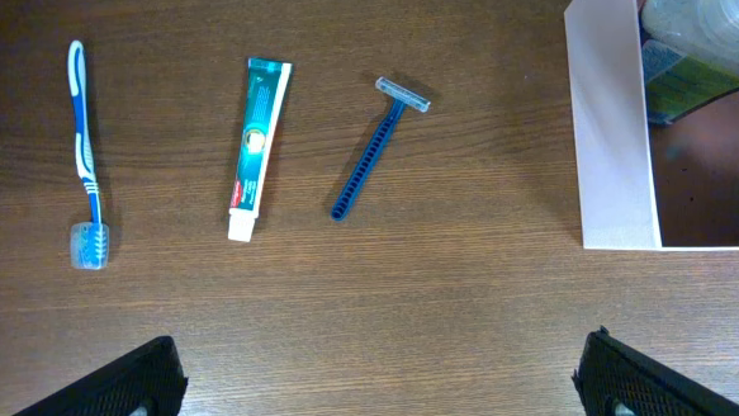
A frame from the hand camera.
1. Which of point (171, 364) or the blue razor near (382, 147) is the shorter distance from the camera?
Point (171, 364).
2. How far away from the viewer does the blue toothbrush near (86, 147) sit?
33.5 centimeters.
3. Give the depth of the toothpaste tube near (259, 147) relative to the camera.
31.4 centimeters.
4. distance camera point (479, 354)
30.4 centimeters.
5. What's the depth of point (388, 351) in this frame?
31.0 centimeters.
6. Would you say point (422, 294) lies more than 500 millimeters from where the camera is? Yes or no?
No.
